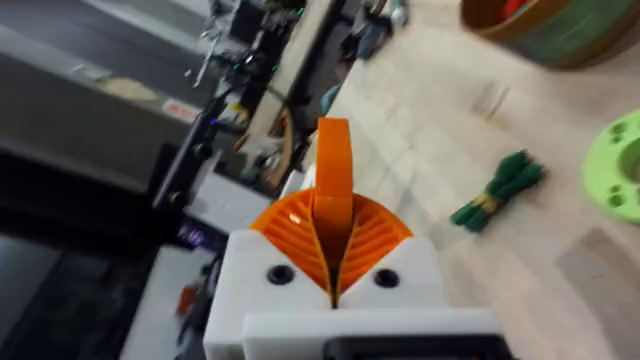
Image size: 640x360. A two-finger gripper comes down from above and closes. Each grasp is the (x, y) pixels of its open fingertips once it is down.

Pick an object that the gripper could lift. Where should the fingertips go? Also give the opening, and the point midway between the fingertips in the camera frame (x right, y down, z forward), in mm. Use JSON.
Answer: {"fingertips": [[481, 185], [516, 217]], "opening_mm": 62, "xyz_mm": [175, 26, 369]}

